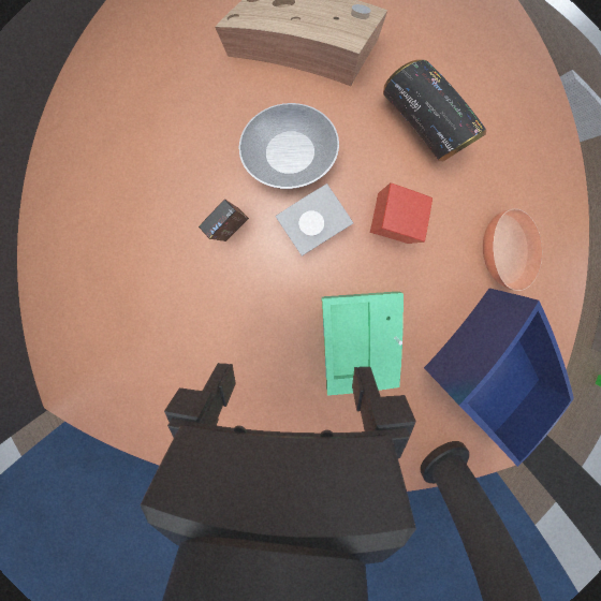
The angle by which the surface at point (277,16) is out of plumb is 90 deg.
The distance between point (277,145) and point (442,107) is 18.5 centimeters.
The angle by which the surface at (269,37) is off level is 89 deg.
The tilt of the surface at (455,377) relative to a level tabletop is 90 deg.
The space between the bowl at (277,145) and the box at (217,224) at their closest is 3.4 centimeters.
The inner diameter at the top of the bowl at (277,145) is 10.0 centimeters.
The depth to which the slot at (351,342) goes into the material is 0.9 centimeters.
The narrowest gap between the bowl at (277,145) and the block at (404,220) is 5.7 centimeters.
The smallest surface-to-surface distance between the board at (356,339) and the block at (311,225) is 4.9 centimeters.
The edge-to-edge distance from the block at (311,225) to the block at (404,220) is 2.3 centimeters.
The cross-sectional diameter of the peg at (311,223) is 2.5 centimeters.
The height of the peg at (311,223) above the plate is 0.8 centimeters.
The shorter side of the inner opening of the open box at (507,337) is 12.5 centimeters.
